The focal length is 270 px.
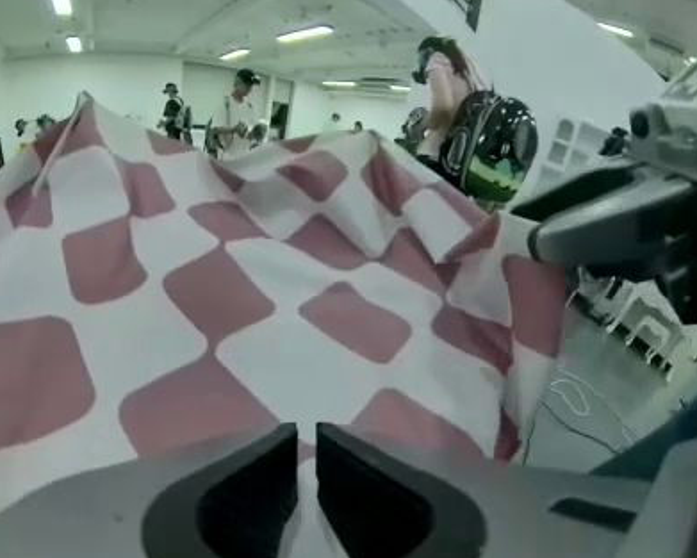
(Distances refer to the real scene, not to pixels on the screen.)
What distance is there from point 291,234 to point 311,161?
0.297ft

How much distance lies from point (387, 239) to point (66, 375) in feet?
1.02

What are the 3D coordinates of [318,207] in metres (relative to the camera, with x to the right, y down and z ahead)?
(-0.033, -0.082, 0.302)

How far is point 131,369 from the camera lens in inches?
4.68

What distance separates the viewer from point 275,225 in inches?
11.37

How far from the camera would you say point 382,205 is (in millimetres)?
322

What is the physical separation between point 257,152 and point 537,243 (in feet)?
1.03

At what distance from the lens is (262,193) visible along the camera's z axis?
0.29 metres

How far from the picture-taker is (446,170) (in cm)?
104.3

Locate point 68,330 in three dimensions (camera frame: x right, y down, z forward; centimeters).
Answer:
(-17.9, 3.2, 11.6)

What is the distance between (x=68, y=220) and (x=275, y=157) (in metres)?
0.24

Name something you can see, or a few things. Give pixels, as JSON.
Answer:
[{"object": "tablecloth", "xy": [184, 286]}]

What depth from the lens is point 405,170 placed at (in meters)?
0.32

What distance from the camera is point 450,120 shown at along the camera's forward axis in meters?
1.03

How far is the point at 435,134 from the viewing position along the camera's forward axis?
3.551ft
